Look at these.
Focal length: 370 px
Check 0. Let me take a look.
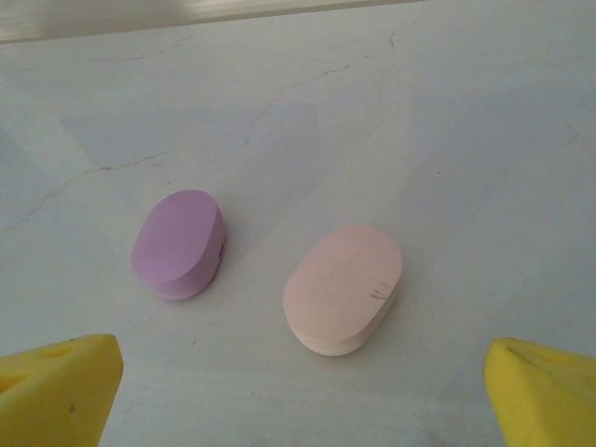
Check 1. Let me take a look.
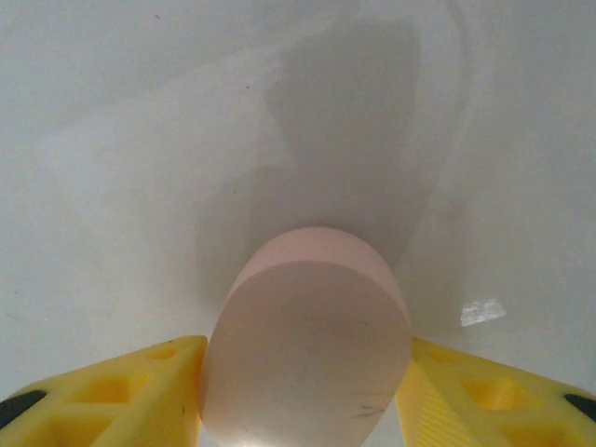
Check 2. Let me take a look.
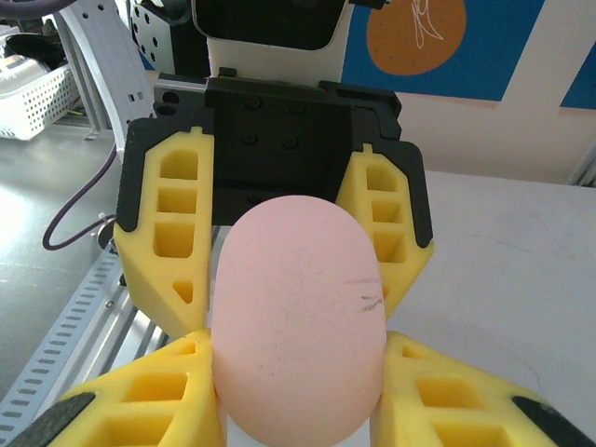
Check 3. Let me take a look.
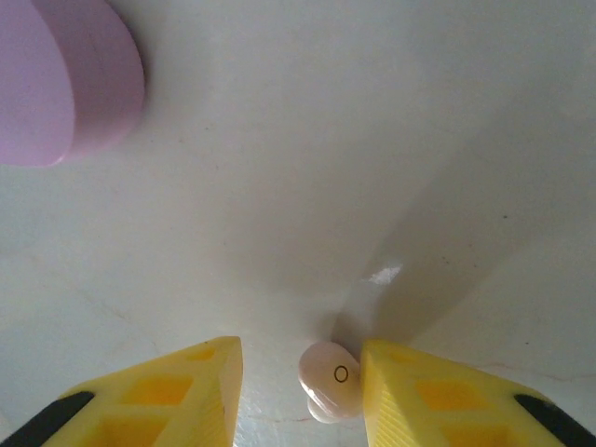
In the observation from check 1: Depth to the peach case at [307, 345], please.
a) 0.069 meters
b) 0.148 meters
a)
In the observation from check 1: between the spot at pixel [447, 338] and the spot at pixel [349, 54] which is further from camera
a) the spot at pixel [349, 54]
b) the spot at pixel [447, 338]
b)
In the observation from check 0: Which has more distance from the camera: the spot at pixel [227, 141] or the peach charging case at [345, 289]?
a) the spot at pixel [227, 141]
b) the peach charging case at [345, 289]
a)
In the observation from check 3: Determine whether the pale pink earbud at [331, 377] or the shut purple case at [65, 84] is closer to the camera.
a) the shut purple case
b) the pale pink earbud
a)
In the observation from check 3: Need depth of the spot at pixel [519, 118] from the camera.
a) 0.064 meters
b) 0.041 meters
a)
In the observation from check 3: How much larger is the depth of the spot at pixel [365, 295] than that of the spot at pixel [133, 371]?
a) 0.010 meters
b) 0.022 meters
b)
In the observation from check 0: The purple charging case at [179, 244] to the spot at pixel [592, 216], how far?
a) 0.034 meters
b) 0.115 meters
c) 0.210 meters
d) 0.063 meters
c)
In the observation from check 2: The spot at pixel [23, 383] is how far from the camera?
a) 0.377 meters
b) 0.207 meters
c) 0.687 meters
a)
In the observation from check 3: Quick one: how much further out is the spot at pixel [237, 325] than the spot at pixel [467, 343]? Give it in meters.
0.030 meters
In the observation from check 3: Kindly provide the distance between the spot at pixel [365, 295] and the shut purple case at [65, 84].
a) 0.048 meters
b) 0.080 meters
b)
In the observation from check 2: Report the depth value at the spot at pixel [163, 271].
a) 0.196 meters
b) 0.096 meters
b)
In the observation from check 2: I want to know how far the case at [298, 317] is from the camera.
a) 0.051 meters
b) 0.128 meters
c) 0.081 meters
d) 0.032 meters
c)
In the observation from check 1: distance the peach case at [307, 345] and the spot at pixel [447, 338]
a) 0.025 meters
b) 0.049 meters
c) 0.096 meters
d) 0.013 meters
b)
